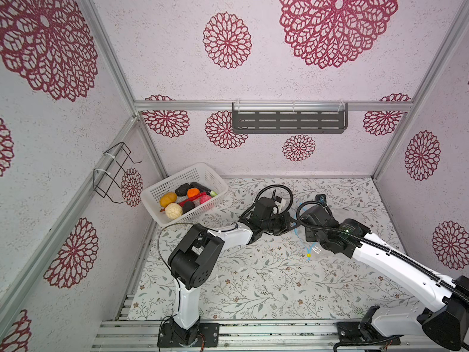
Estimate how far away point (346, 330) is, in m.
0.74
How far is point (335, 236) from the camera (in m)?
0.52
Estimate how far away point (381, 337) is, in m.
0.63
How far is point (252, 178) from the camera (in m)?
1.24
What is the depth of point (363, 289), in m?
0.85
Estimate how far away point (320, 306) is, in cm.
81.7
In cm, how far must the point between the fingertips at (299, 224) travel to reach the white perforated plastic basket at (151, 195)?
71.1
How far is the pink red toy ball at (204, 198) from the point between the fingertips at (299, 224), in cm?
46.4
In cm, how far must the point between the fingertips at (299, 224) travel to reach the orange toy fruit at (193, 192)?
55.1
